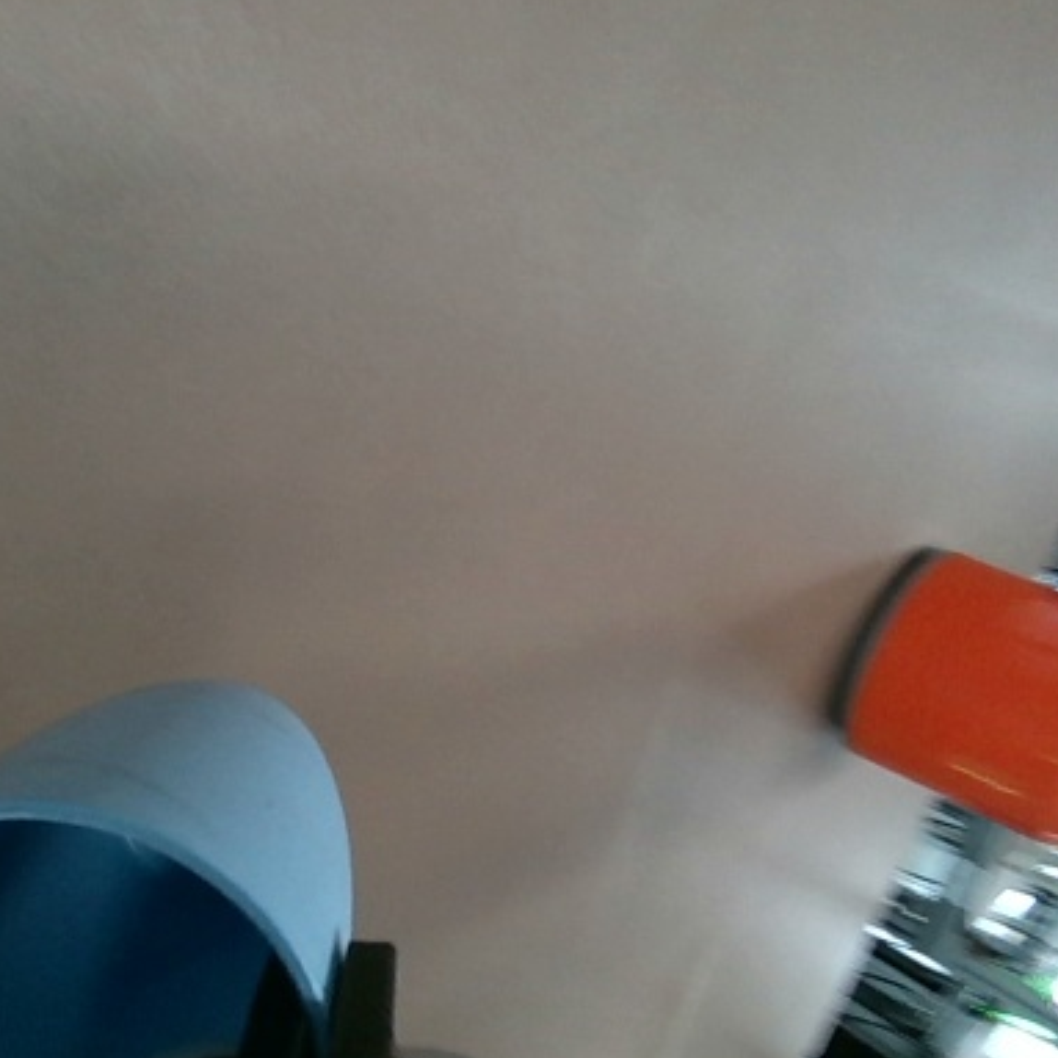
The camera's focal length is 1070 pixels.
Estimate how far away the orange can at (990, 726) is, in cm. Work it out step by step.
Physical size: about 16.2 cm
Edges: (955, 798), (1056, 596)
Apparent size = sqrt((1056 - 955)^2 + (798 - 596)^2) = 226 px
Depth = focal length * physical size / apparent size = 1070 * 16.2 / 226 = 76.7 cm
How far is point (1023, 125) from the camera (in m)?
0.640
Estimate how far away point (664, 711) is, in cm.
63.0
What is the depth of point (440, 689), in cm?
46.5
